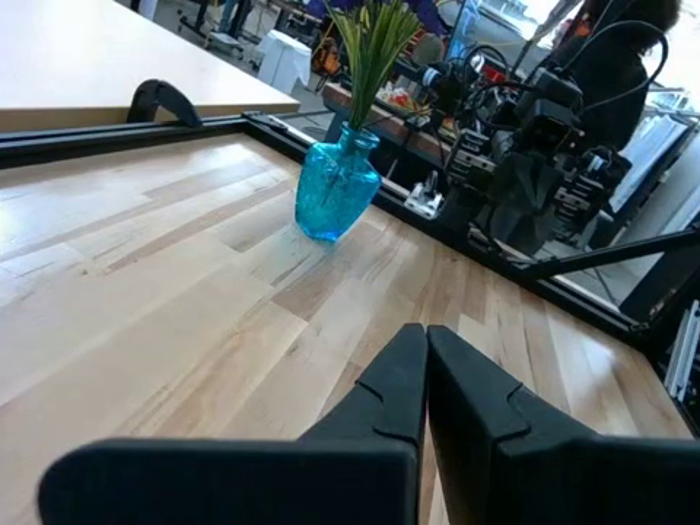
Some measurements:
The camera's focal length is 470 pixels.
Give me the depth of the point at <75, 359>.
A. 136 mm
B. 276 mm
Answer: B.
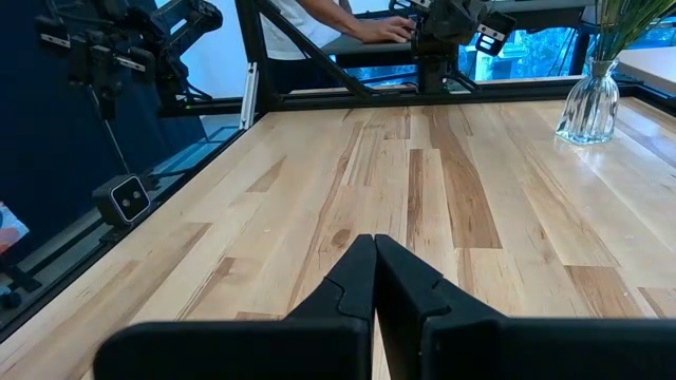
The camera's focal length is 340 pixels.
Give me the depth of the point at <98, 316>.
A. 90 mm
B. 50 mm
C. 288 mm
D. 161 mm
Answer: C.
